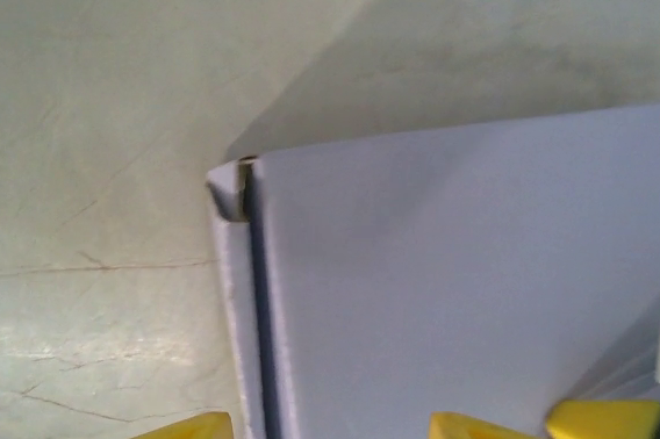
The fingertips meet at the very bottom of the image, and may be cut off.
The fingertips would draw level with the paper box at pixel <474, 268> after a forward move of 7.0 cm.
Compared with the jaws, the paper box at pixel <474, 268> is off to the right.
